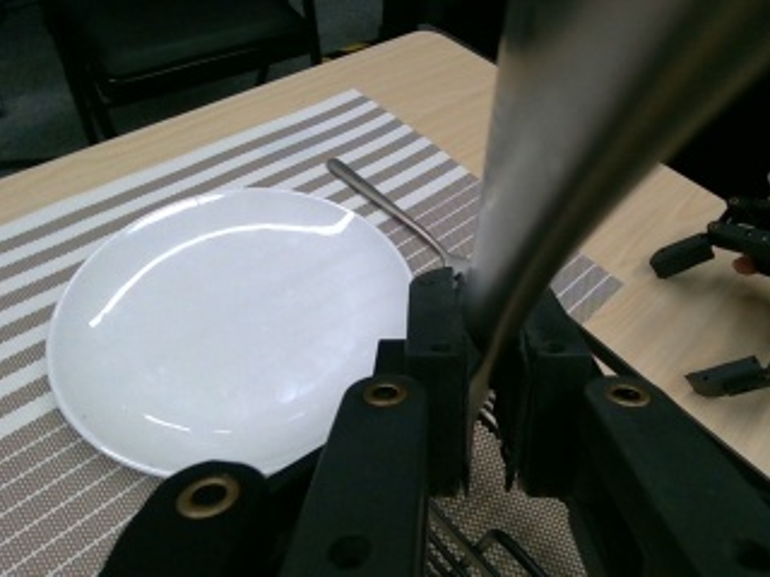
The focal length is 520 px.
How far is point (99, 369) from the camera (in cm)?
27.4
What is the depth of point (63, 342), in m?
0.27
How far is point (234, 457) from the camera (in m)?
0.25
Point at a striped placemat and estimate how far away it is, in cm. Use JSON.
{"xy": [30, 498], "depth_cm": 24.1}
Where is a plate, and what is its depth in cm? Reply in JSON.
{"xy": [229, 306], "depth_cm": 31.3}
